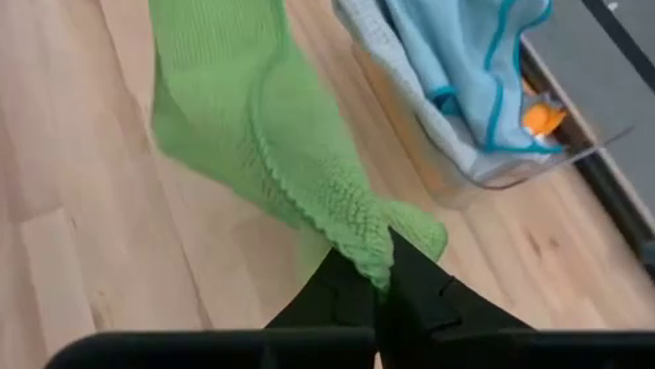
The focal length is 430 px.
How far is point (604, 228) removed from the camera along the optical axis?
0.41m

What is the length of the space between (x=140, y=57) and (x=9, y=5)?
17.1cm

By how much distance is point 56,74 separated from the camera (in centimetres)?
45.6

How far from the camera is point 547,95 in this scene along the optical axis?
0.42 m

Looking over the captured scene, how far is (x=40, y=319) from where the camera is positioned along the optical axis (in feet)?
1.25

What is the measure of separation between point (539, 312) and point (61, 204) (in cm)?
46.0

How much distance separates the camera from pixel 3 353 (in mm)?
373

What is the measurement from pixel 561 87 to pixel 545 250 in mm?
178

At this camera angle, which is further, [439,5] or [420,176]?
[420,176]

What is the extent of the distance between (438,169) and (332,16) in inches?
9.03

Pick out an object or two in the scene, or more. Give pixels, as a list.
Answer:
- clear plastic box (498, 164)

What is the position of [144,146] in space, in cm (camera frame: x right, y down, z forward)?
(-18.4, -3.9, 43.3)

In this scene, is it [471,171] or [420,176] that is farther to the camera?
[420,176]

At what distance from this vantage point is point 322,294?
6.9 centimetres

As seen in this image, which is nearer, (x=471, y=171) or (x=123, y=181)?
(x=471, y=171)

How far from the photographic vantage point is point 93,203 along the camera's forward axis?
415mm

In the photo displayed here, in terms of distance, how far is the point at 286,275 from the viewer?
0.40 metres

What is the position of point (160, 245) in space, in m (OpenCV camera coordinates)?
(-0.155, 0.056, 0.403)
